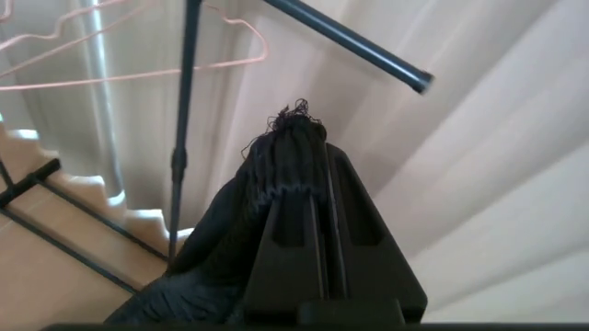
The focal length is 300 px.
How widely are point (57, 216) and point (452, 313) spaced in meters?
1.492

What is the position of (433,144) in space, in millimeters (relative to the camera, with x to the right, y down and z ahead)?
(274, -41, 578)

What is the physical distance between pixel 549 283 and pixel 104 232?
4.830 ft

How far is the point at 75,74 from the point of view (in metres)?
0.962

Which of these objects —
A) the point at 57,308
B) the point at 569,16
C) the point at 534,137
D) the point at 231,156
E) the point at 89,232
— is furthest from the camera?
the point at 89,232

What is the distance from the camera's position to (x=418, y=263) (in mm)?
819

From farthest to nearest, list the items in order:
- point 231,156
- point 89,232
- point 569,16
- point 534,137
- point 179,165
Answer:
point 89,232 > point 231,156 > point 179,165 > point 534,137 > point 569,16

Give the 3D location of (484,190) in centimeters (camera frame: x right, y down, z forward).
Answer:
(38.9, 5.0, 59.8)

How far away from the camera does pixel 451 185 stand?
62.2 cm

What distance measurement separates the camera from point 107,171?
4.071ft

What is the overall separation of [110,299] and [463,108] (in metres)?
1.272

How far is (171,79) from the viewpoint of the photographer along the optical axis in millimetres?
762

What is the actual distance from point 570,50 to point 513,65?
0.213 feet

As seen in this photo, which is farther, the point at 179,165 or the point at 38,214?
the point at 38,214

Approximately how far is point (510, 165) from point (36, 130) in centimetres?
180.4

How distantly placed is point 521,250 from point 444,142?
1.063 feet

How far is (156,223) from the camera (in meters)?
1.320

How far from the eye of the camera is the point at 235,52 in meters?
0.663

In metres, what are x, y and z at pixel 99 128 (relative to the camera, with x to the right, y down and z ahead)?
(-0.701, -0.138, 1.076)

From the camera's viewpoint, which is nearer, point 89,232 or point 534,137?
point 534,137

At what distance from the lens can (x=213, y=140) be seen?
0.906 m

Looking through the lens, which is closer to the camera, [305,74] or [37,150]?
[305,74]

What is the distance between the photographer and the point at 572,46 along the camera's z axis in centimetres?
40.9
